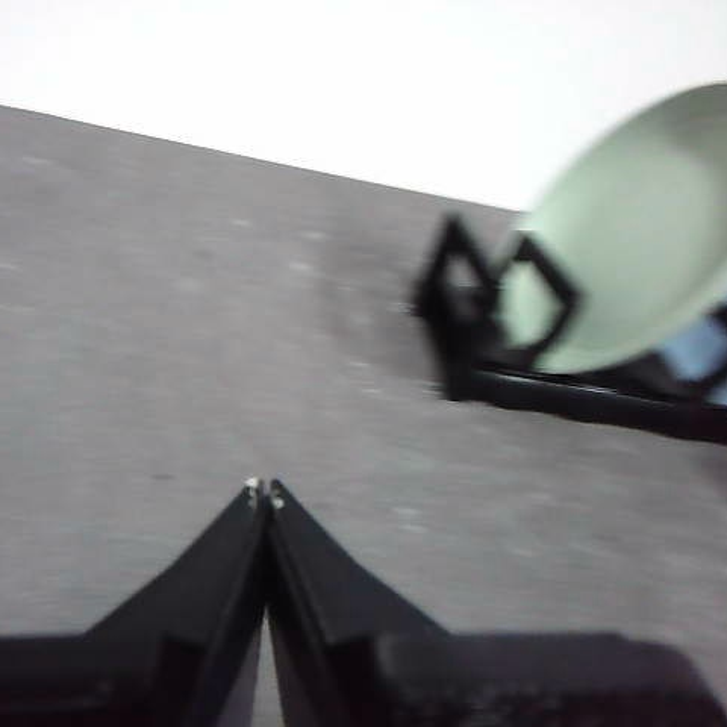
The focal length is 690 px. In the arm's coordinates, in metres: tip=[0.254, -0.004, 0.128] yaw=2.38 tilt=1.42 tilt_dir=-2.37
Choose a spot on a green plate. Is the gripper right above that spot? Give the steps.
Green plate: at (639, 244)
Spot straight below the gripper: below the image
Gap right in the image ≈ 0.240 m
Gap up in the image ≈ 0.309 m
Image right, in the arm's axes = (cos(yaw), sin(yaw)) = (cos(2.38), sin(2.38)) = (-0.724, 0.690)
Image up, in the arm's axes = (-sin(yaw), cos(yaw)) = (-0.690, -0.724)
Move = gap right × image right + gap up × image up = 0.240 × (-0.724, 0.690) + 0.309 × (-0.690, -0.724) = (-0.387, -0.058) m
Goal = tip + move = (0.254, -0.004) + (-0.387, -0.058) = (-0.133, -0.062) m
Distance to move = √((-0.387)² + (-0.058)²) = 0.391 m
Lined up (within 0.02 m)? 0.391 ≥ 0.02, so no
